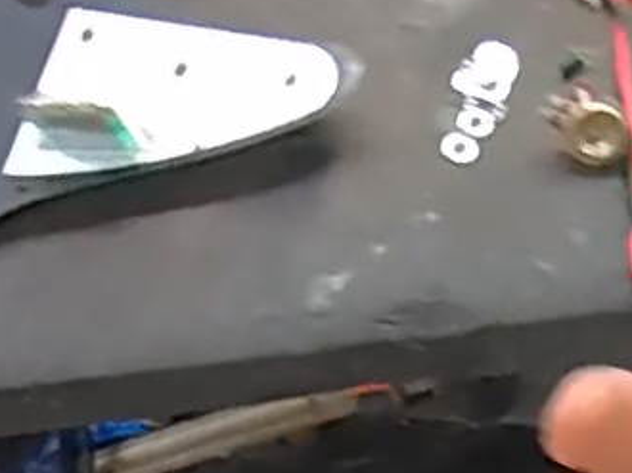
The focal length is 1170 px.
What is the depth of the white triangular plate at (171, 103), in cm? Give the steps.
Edge pixels: (24, 99), (334, 99)
Physical size ≈ 11.6 cm
Size in pixels = 334 - 24 = 310 px
Depth = focal length * physical size / size in pixels = 1170 * 11.6 / 310 = 43.8 cm
